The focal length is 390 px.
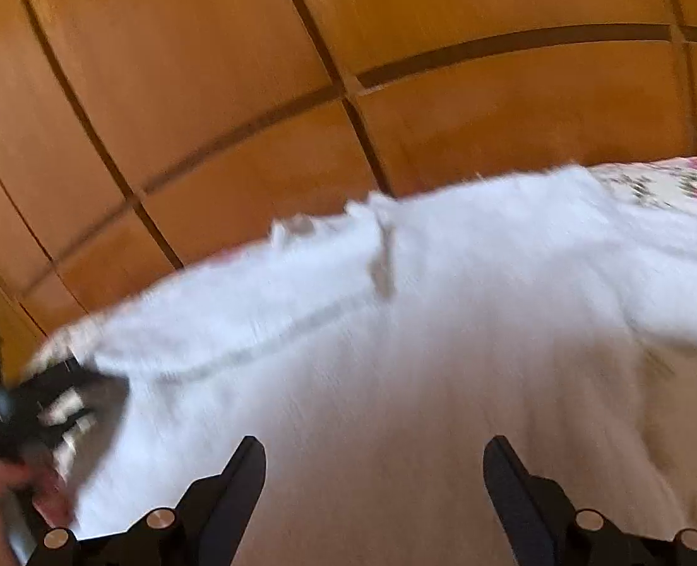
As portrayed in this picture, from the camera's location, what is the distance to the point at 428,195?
341 millimetres

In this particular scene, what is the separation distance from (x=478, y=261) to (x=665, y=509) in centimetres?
18.8

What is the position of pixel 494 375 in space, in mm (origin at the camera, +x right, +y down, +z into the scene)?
(68, 42, 169)

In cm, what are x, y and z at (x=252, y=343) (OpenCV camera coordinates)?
(-6.5, 3.9, 25.6)

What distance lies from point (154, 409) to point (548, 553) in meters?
0.268

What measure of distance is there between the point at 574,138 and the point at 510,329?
37.0 cm

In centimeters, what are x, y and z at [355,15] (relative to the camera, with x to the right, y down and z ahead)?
(0.1, -32.3, 38.7)

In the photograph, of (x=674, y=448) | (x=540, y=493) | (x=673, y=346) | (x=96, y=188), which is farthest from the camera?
(x=96, y=188)

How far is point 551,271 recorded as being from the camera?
0.695ft

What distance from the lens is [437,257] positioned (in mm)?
268

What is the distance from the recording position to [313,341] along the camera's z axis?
25.0 centimetres

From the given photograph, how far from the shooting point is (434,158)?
1.562 feet

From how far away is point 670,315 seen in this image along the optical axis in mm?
148

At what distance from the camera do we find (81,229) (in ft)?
2.010

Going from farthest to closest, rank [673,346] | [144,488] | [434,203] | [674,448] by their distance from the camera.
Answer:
[434,203] → [144,488] → [673,346] → [674,448]

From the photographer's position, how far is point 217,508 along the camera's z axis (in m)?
0.074

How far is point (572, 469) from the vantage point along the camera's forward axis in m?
0.114

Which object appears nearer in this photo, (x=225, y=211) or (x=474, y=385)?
(x=474, y=385)

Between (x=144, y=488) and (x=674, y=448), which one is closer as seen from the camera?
(x=674, y=448)

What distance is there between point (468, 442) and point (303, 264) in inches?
8.12

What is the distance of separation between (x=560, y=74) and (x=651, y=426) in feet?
1.435

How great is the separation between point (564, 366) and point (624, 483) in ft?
0.214

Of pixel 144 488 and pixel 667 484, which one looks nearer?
pixel 667 484
